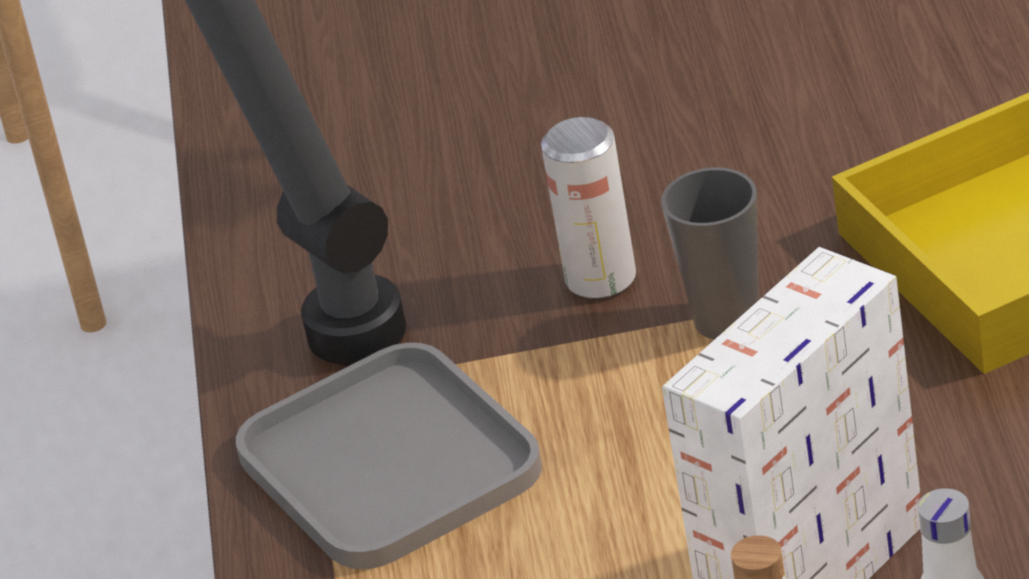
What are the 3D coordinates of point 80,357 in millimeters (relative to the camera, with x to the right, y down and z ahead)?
(-449, 70, 4013)

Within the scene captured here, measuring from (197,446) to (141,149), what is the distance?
0.535 m

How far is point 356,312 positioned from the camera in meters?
2.841

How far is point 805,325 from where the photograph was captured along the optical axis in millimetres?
2467

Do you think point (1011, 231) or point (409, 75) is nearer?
point (1011, 231)

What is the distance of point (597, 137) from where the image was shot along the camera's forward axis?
9.198ft

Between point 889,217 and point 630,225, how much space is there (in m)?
0.197

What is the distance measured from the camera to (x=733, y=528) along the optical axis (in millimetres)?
2477

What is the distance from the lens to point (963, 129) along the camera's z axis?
2.887 m

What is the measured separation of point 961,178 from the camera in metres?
2.911

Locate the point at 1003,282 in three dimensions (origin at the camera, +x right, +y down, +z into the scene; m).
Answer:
(0.355, -0.005, 2.814)

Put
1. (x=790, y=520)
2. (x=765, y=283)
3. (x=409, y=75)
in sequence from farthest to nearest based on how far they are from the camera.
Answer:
(x=409, y=75) > (x=765, y=283) > (x=790, y=520)

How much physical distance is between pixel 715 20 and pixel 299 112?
52.9cm

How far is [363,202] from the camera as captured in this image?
2.784 meters

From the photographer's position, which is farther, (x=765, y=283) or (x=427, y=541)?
(x=765, y=283)

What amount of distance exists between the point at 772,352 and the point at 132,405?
158.8cm

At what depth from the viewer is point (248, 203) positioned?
3.035 metres
